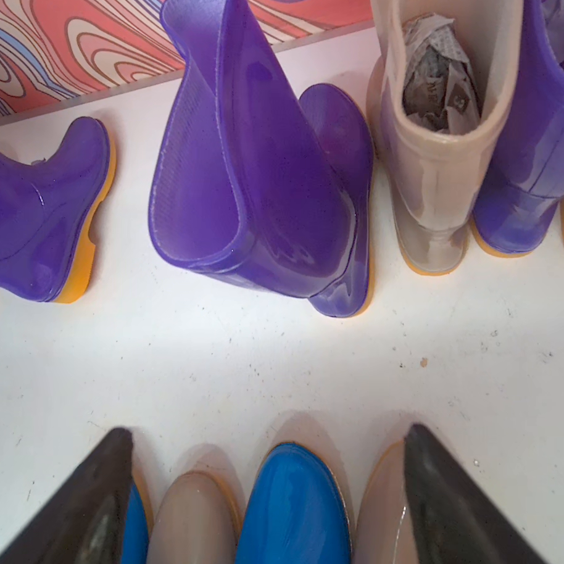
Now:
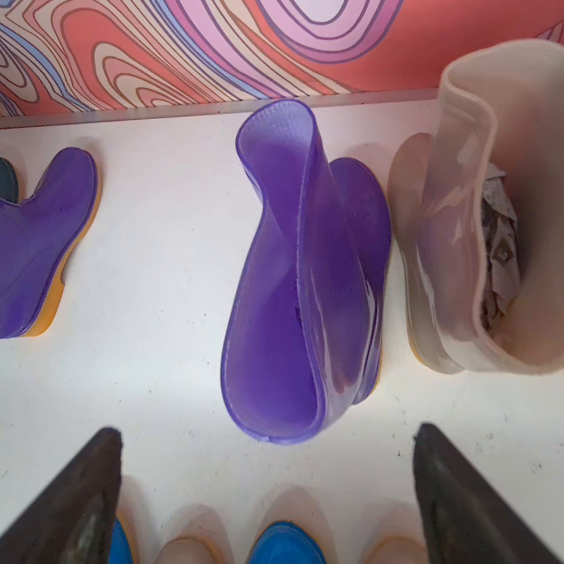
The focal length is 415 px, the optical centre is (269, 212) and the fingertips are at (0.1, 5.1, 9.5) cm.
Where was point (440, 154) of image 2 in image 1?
[379, 5]
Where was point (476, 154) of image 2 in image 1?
out of view
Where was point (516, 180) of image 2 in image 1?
[466, 26]
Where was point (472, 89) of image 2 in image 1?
out of view
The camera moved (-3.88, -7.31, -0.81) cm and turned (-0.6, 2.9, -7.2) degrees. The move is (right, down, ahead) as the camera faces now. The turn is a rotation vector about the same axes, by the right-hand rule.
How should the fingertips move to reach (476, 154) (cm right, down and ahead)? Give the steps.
In image 1: out of view, so can't triangulate
Depth by eye ≈ 20.5 cm
Right of the camera ≈ 10.2 cm
Down from the camera ≈ -2.7 cm
Offset = (right, down, depth) - fingertips = (10.2, -2.7, 20.5) - (0.1, 5.1, 9.5) = (10.1, -7.8, 11.0) cm
Is that point where the fingertips would close? no
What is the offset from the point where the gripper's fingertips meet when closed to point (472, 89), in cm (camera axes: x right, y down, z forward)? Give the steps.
In image 1: out of view, so can't triangulate
Depth by eye ≈ 22.4 cm
Right of the camera ≈ 11.0 cm
Down from the camera ≈ -6.2 cm
Offset = (right, down, depth) - fingertips = (11.0, -6.2, 22.4) - (0.1, 5.1, 9.5) = (10.9, -11.3, 12.9) cm
Is that point where the fingertips would close? no
